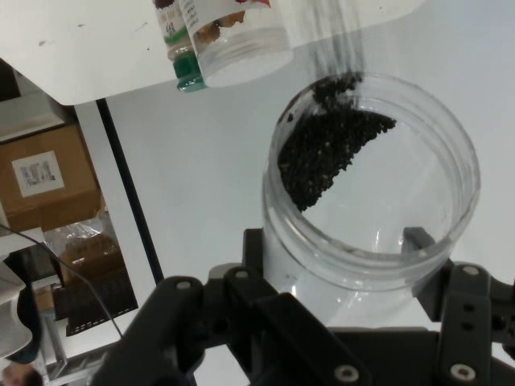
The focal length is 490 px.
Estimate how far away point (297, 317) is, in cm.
11.1
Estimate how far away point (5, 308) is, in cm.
225.9
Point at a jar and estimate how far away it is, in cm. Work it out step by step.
Pixel: (238, 35)
Edge pixels: (195, 46), (281, 19)
Span in pixels = √((281 - 195)² + (46 - 19)²) = 90 px
Actual span ≈ 5.9 cm
Distance = focal length · actual span / span in pixels = 490 · 5.9 / 90 = 32.1 cm
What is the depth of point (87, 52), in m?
0.547
